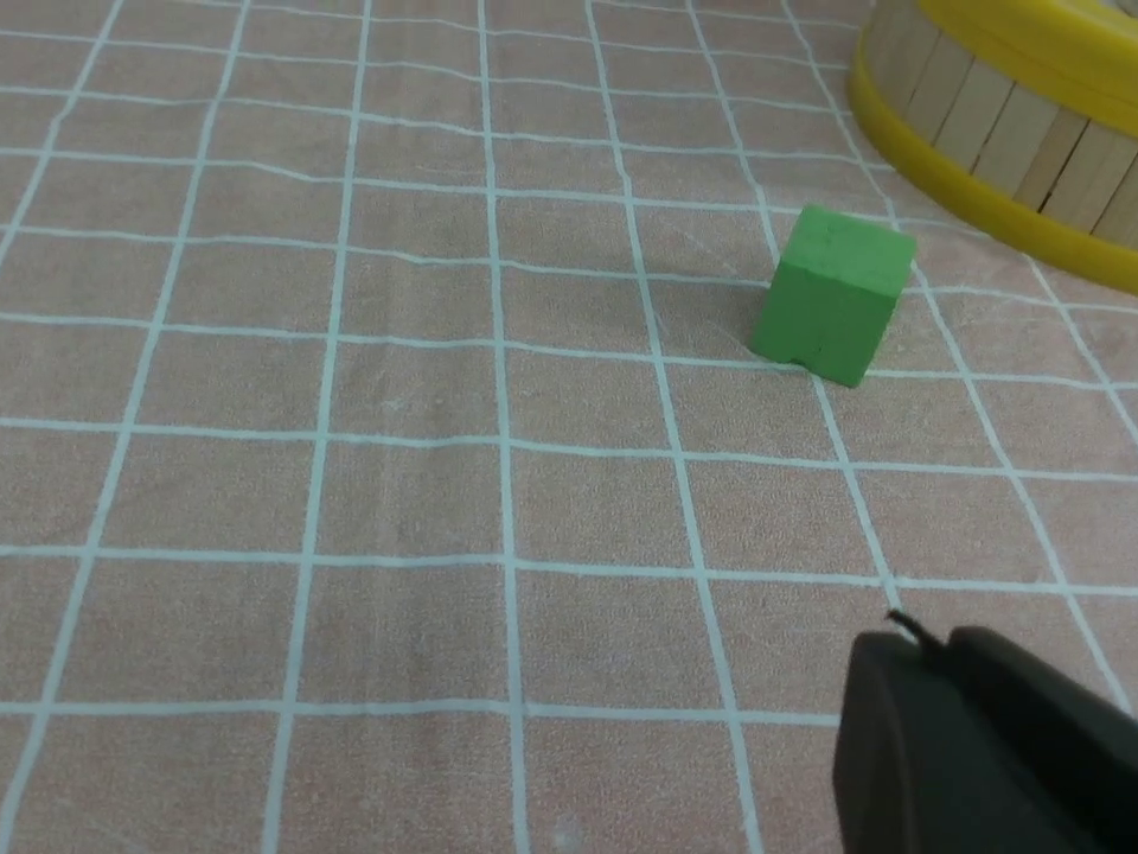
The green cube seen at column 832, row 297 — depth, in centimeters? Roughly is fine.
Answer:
31 centimeters
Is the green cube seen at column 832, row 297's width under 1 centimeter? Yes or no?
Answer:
no
